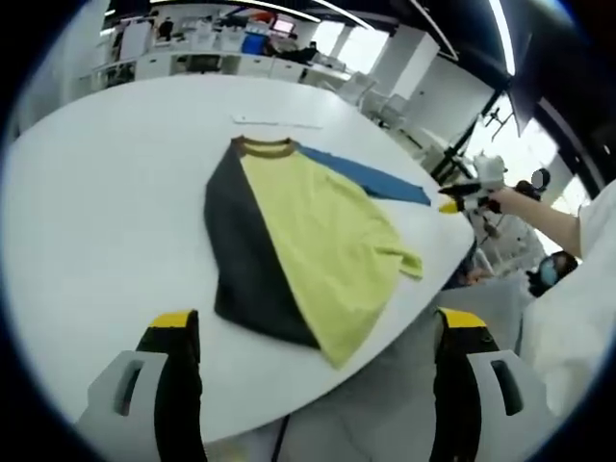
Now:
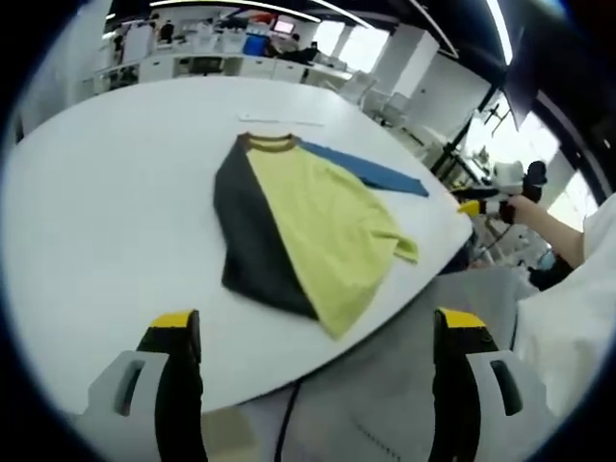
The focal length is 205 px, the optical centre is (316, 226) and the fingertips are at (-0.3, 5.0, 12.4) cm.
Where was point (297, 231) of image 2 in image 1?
[295, 249]
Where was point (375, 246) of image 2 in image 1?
[379, 264]
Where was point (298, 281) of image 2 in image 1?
[297, 307]
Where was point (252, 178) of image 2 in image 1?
[246, 188]
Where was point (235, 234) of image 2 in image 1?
[227, 254]
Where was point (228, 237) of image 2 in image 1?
[220, 257]
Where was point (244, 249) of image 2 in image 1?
[238, 272]
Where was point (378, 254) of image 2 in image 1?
[382, 272]
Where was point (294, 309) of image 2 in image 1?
[292, 338]
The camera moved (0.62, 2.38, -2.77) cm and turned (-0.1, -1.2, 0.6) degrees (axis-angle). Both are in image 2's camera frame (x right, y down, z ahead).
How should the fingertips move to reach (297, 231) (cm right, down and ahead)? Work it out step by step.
In image 1: (295, 249)
Lens distortion: small
With the camera's turn undone = (295, 249) rotated by (0.1, 1.2, -0.6) degrees = (300, 249)
Disparity in y = 249 - 231 = 18 px
Pixels from centre = 249 - 226 = 23 px
Depth = (focal length · move down - pixels from centre · move ahead) / disparity = (205 · 2.38 - 23 · (-2.77)) / 18 = (487.9 - (-63.71)) / 18 = 551.61 / 18 = 30.6 cm
Right of the camera = (x - centre x) · depth / focal length = (297 - 316) · 30.6 / 205 = -2.8 cm
Down from the camera = (y - centre y) · depth / focal length = (231 - 226) · 30.6 / 205 = 0.7 cm
From the fingertips = (right, down, depth) - fingertips = (-2.8, 0.7, 30.6) - (-0.3, 5.0, 12.4) = (-2.5, -4.3, 18.2) cm
Between the fingers? no
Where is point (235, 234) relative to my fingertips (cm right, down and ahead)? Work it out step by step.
In image 1: (227, 254)
Lens distortion: too large to triangulate
Depth by eye ≈ 24.9 cm
Right of the camera ≈ -10.5 cm
Down from the camera ≈ 1.0 cm
From the fingertips = (right, down, depth) - fingertips = (-10.5, 1.0, 24.9) - (-0.3, 5.0, 12.4) = (-10.2, -4.0, 12.5) cm
Between the fingers? no
